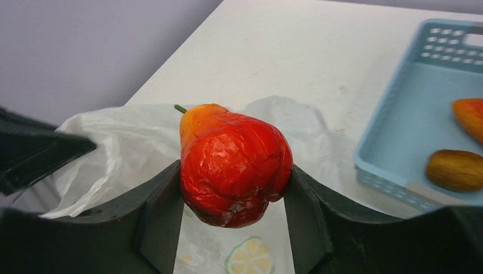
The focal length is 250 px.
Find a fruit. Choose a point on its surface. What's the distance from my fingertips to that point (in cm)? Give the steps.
Where the fingertips would meet: at (234, 167), depth ~ 14.9 cm
Fruit: at (455, 165), depth ~ 30.9 cm
Forward = object depth - fingertip depth = 30.9 - 14.9 = 16.0 cm
Right of the fingertips ~ 27.6 cm
Down from the fingertips ~ 1.9 cm
Straight-line distance = sqrt(forward**2 + right**2 + down**2) = sqrt(16.0**2 + 27.6**2 + 1.9**2) = 32.0 cm
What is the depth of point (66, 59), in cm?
55.6
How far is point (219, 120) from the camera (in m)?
0.128
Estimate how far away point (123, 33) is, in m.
0.634
